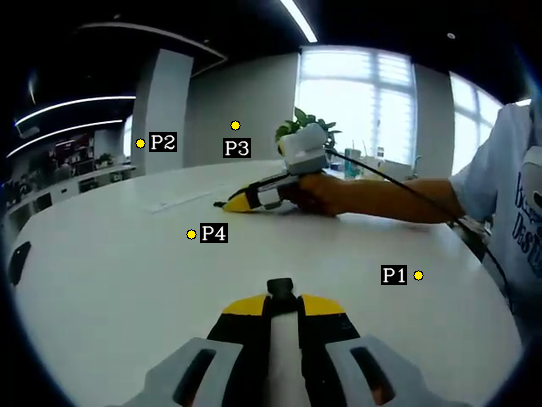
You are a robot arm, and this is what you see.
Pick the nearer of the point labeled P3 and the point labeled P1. The point labeled P1
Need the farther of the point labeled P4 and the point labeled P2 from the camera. The point labeled P2
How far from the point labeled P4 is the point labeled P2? 3192 mm
